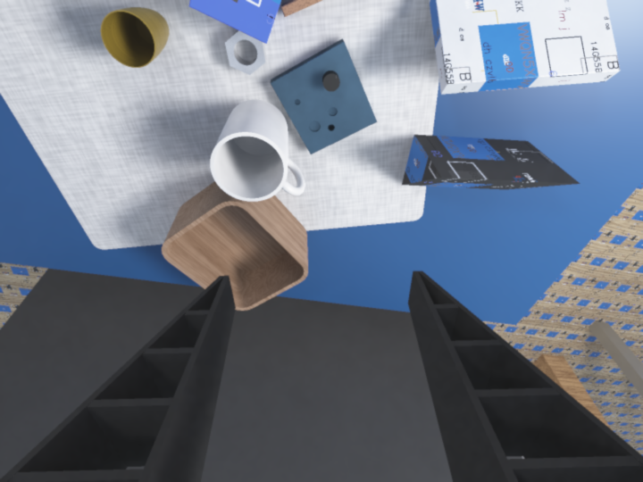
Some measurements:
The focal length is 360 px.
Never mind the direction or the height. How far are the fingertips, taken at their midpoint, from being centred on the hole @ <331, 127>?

0.078 m.

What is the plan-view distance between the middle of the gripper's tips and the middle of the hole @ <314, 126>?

0.070 m.

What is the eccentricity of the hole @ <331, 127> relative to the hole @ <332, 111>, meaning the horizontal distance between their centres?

0.020 m.

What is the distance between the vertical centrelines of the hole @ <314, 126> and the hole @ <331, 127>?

0.020 m.

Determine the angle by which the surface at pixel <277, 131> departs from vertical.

1°.

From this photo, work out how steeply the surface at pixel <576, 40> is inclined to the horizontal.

46°.

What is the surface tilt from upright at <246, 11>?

90°.

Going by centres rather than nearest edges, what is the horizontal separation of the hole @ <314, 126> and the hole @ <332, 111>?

0.028 m.

